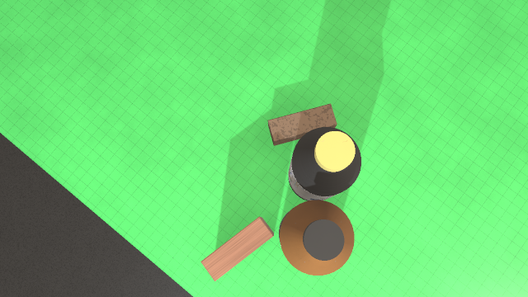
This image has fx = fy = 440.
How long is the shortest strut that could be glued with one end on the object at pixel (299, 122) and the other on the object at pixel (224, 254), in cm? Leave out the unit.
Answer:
8.5
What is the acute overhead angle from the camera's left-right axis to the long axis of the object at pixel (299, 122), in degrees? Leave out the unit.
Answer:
15
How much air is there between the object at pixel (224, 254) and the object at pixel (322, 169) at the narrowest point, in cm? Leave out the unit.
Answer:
4.7
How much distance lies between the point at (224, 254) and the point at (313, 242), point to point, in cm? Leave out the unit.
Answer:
11.6
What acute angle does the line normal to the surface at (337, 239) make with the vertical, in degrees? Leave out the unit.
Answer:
0
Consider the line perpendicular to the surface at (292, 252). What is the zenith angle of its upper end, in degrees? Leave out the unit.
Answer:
62
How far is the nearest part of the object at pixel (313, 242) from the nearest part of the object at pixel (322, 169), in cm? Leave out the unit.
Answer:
0.4
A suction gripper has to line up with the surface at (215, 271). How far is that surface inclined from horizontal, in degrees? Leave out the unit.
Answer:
0
